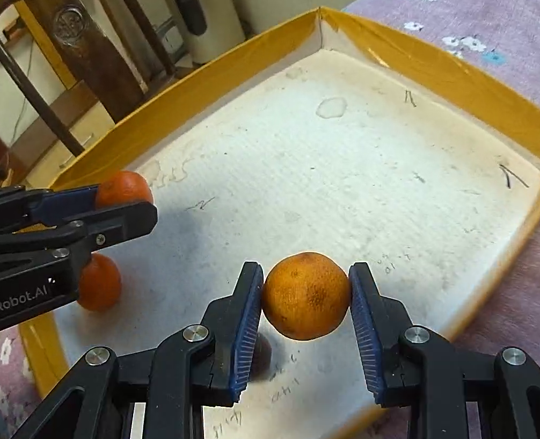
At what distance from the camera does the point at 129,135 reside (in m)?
0.22

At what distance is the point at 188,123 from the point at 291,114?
0.08 m

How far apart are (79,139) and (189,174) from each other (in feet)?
4.47

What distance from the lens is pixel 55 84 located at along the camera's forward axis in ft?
4.77

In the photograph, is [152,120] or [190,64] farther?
[190,64]

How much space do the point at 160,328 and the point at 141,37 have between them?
1.89 metres

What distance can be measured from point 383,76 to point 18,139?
6.522 ft

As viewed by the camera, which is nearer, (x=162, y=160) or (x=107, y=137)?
(x=107, y=137)

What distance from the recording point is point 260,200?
0.20m

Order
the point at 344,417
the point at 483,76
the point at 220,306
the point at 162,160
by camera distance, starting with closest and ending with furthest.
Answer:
the point at 220,306 → the point at 344,417 → the point at 483,76 → the point at 162,160

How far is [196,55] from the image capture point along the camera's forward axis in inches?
67.70

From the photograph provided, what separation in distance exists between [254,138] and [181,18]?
1.71m

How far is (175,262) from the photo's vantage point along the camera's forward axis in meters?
0.19

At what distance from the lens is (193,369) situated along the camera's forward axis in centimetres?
7.3

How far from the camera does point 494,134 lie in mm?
176

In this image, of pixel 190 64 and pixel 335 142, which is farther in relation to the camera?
pixel 190 64

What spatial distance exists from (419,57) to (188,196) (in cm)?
18.8

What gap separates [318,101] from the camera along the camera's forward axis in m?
0.23

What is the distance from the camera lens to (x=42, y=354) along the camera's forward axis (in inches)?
5.80

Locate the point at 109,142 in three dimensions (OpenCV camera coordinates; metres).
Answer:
(-0.117, -0.052, 0.213)

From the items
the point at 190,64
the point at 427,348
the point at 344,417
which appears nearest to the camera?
the point at 427,348

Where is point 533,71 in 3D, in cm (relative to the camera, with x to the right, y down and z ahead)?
(23.2, -12.6, 20.0)

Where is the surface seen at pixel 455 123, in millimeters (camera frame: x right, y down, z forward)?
(126, -64, 192)
